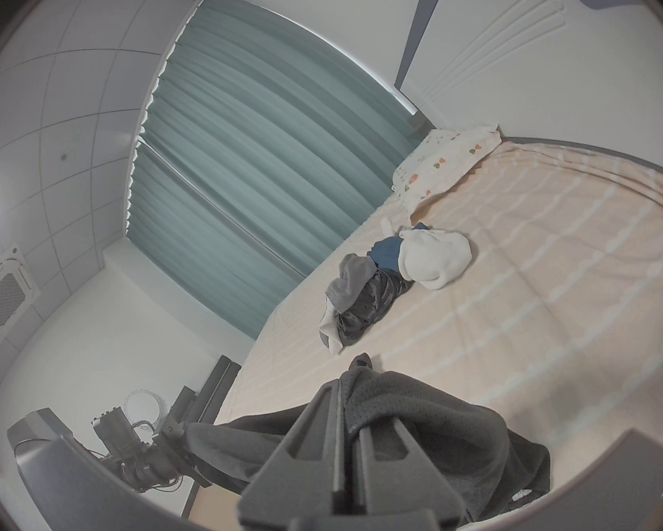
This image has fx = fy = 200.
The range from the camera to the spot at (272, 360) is 94.3 centimetres.
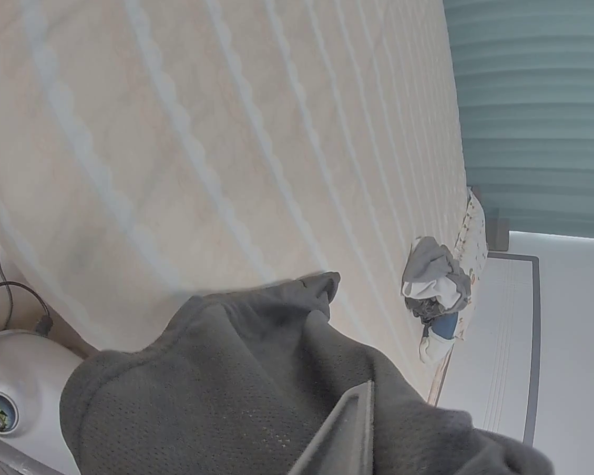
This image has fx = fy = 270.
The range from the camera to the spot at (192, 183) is 22.9 centimetres.
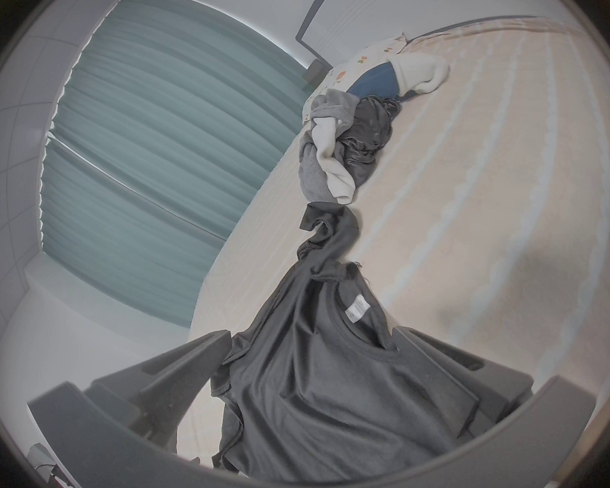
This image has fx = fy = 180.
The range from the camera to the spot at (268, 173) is 149.4 centimetres.
